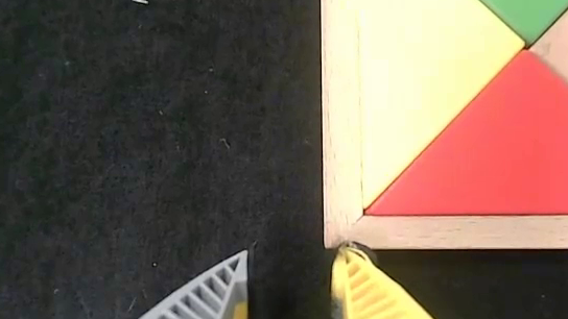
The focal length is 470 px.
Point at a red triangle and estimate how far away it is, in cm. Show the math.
Position in the image: (528, 150)
Endpoints: (493, 80), (494, 214)
Size in pixels = sqrt((494 - 493)^2 + (214 - 80)^2) = 134 px
Physical size ≈ 3.9 cm
Depth = focal length * physical size / size in pixels = 470 * 3.9 / 134 = 13.7 cm
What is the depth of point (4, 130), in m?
0.141
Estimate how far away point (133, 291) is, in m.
0.136
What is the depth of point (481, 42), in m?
0.140
